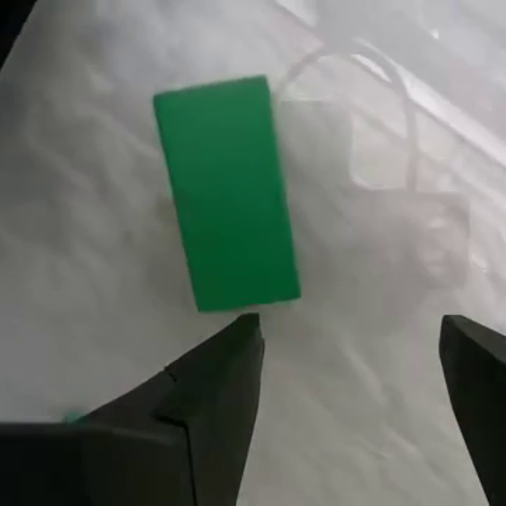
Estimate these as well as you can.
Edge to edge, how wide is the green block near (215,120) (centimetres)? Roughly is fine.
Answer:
3cm
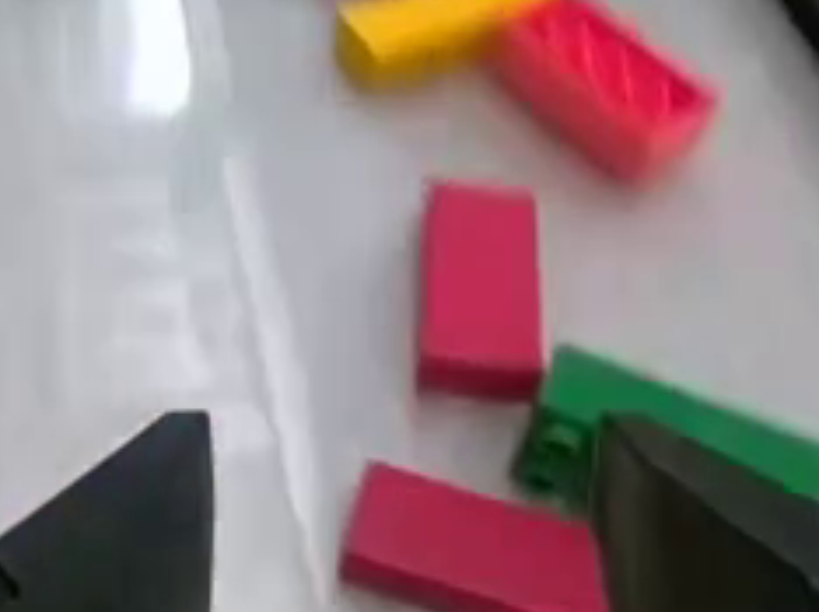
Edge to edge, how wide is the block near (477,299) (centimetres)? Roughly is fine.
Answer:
3cm
